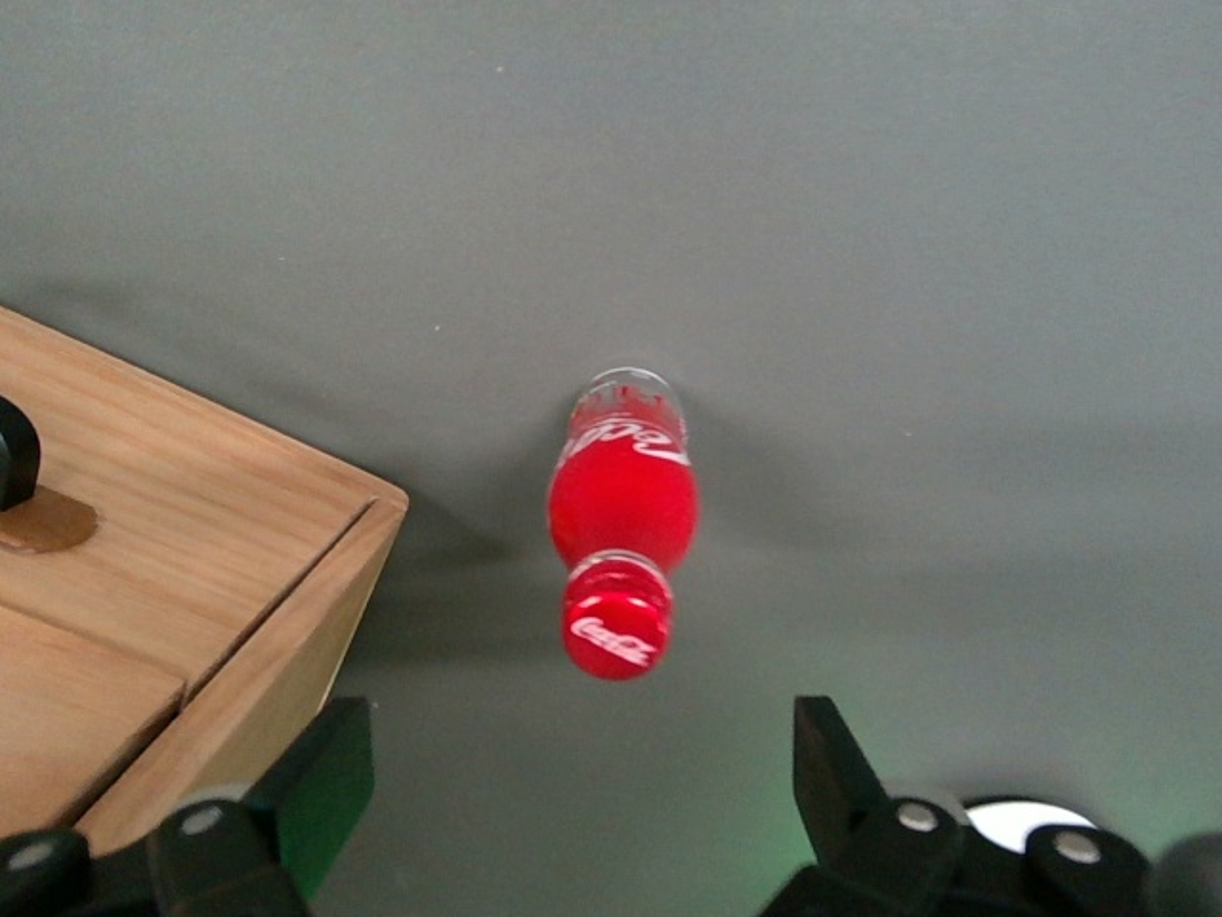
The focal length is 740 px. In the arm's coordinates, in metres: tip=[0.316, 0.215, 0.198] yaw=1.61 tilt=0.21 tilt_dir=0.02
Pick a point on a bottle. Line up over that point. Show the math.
Bottle: pixel (621, 497)
Going straight down, the gripper lands at: (580, 640)
Error right in the picture ≈ 0.010 m
Error up in the picture ≈ 0.016 m
Picture right, in the arm's axes = (cos(yaw), sin(yaw)) = (cos(1.61), sin(1.61)) = (-0.039, 0.999)
Picture up, in the arm's axes = (-sin(yaw), cos(yaw)) = (-0.999, -0.039)
Move = error right × picture right + error up × picture up = 0.010 × (-0.039, 0.999) + 0.016 × (-0.999, -0.039) = (-0.016, 0.009) m
New position = tip + move = (0.316, 0.215) + (-0.016, 0.009) = (0.300, 0.224) m
Length of the move = √((-0.016)² + 0.009²) = 0.018 m
Already lined up (within 0.02 m)? 0.018 < 0.02, so yes
